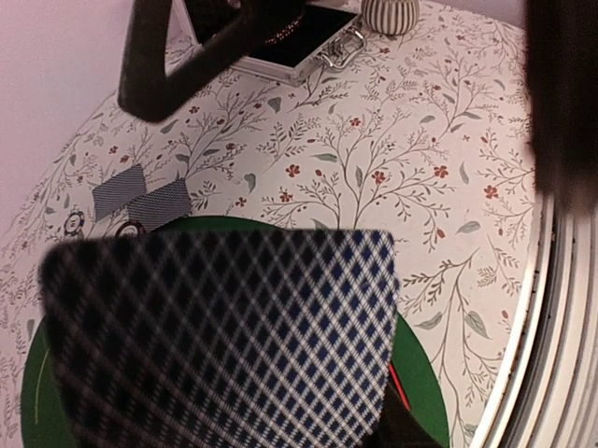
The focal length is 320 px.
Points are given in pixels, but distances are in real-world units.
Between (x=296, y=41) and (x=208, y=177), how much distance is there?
0.908ft

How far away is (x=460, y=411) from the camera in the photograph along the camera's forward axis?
8.46 inches

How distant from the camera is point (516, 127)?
34.8 cm

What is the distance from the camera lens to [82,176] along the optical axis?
0.413m

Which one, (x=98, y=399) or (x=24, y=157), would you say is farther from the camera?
(x=24, y=157)

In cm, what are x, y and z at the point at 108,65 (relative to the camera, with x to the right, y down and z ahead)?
(-35.1, -28.9, 47.9)

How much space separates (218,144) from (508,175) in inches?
14.26

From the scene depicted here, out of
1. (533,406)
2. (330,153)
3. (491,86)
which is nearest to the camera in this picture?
(533,406)

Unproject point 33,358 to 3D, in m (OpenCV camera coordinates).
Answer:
(-0.334, 0.177, 0.282)

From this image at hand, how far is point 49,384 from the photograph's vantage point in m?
0.265

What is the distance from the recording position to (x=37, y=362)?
0.279 metres

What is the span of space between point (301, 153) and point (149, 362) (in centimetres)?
34.2

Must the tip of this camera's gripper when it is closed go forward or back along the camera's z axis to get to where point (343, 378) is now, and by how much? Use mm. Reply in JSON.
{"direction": "back", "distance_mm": 37}

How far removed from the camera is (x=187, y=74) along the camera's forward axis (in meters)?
0.085

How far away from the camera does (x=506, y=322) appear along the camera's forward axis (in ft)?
0.797

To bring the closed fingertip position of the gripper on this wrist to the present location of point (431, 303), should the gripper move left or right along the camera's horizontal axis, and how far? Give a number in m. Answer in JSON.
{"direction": "right", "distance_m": 0.123}

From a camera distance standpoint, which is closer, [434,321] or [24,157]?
[434,321]

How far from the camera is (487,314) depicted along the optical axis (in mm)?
251

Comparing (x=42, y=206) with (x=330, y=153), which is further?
(x=42, y=206)

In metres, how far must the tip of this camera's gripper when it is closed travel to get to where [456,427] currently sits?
0.219

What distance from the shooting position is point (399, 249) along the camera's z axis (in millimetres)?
295

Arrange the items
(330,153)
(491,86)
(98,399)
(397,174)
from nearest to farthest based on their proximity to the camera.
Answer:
(98,399) → (397,174) → (330,153) → (491,86)

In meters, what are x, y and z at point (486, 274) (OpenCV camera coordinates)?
(0.185, 0.053, 0.269)

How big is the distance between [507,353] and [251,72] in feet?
1.621

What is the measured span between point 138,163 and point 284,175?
8.34 inches

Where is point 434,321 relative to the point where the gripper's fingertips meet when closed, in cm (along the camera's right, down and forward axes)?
(12.4, 3.9, 16.4)

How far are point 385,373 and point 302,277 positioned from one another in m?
0.033
